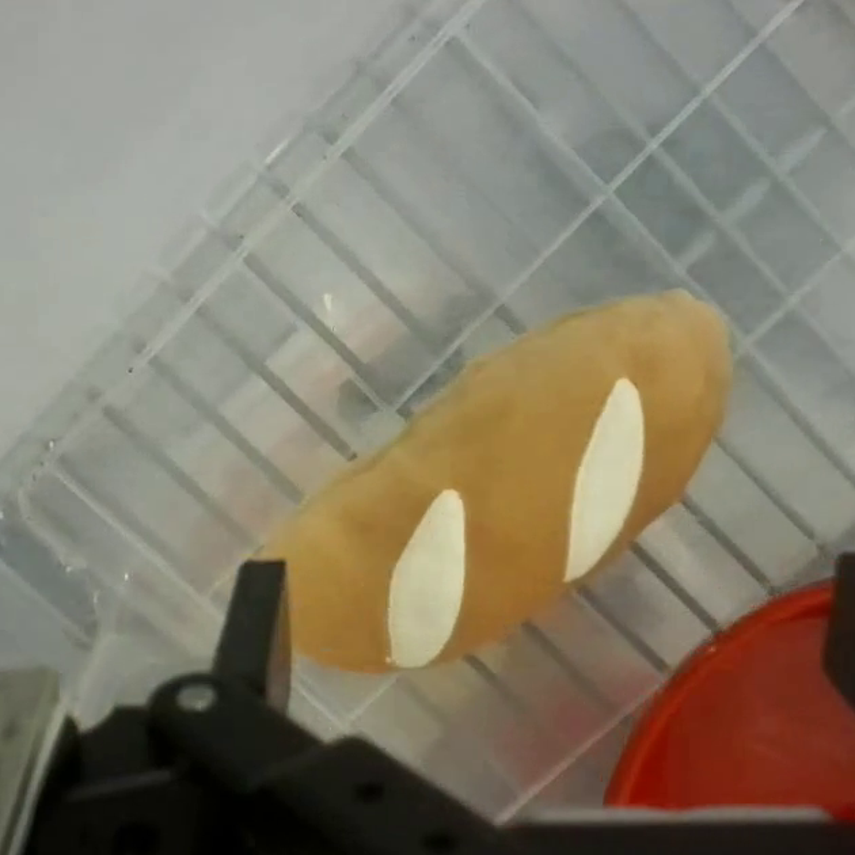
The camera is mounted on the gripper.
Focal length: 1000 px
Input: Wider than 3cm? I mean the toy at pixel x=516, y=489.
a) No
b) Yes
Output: b) Yes
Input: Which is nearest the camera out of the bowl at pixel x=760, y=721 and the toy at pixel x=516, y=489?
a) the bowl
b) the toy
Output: b) the toy
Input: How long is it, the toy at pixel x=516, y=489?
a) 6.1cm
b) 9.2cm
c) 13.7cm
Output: c) 13.7cm
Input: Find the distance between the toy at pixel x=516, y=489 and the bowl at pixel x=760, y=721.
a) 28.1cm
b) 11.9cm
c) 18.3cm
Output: b) 11.9cm
